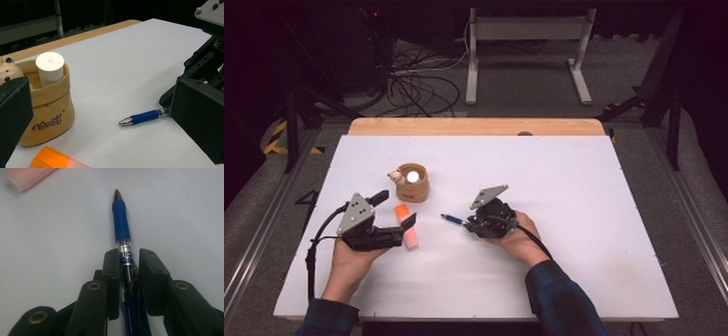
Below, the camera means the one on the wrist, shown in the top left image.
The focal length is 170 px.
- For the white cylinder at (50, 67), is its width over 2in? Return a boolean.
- false
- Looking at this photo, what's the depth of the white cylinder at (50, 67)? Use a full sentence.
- The white cylinder at (50, 67) appears at a camera distance of 154mm.
